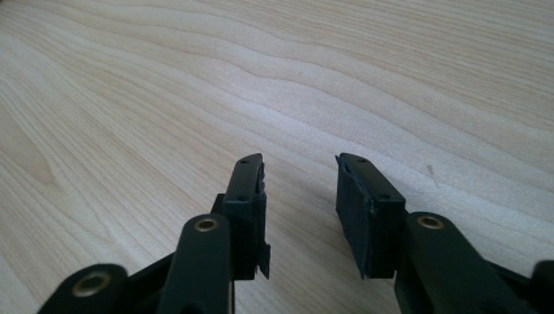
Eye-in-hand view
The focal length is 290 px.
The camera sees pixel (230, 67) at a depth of 157 mm.
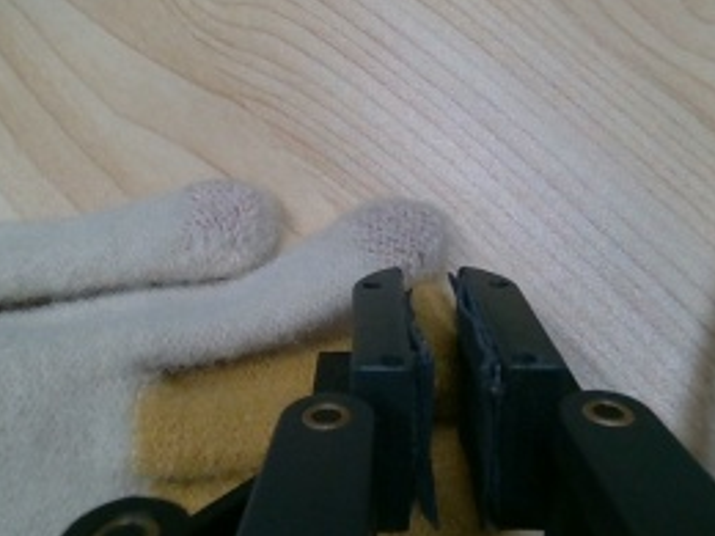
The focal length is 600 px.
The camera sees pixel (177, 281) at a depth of 110 mm.
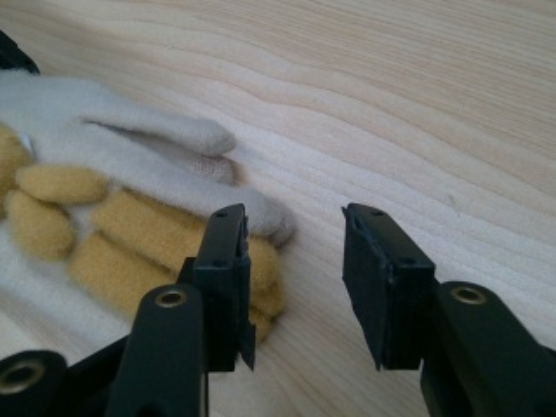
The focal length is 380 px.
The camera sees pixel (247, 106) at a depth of 184 mm.
